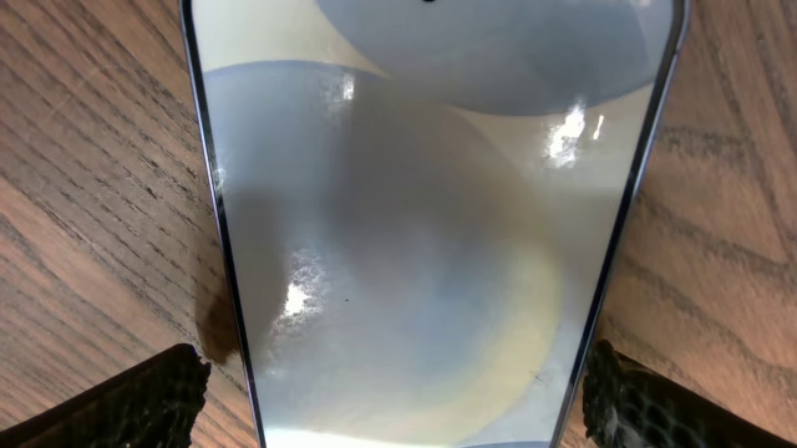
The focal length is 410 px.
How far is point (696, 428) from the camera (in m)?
0.06
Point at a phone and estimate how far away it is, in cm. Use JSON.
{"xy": [427, 128], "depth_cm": 6.8}
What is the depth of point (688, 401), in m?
0.07
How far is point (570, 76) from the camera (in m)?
0.06
